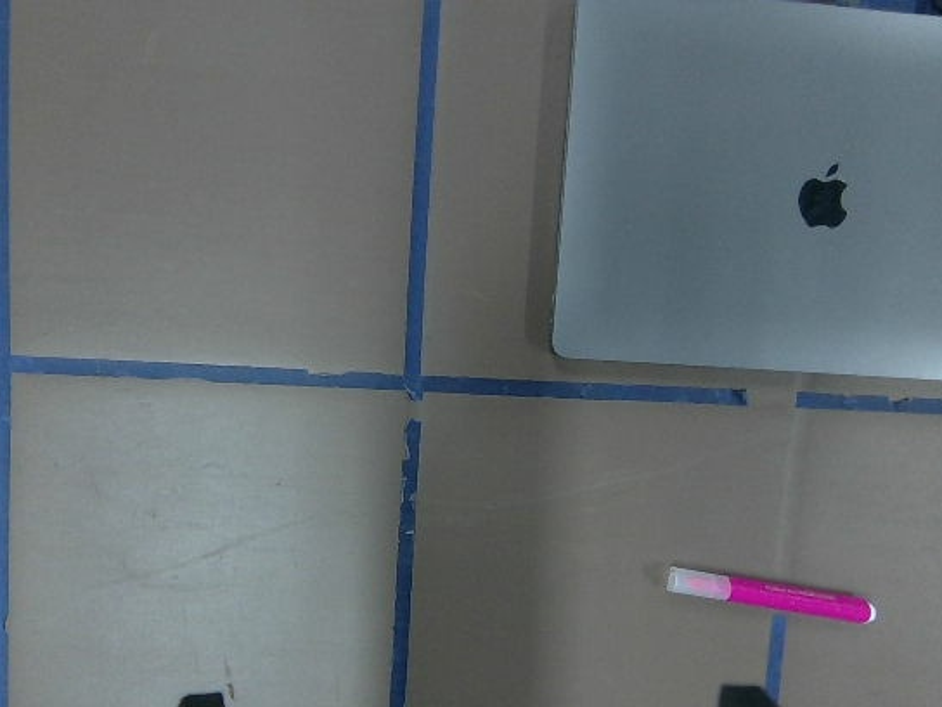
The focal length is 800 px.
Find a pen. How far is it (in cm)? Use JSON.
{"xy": [771, 595], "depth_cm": 49.7}
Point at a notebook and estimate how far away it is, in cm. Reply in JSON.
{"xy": [762, 189], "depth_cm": 47.0}
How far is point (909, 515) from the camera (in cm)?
50.9
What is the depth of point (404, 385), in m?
0.477
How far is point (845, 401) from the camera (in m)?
0.497
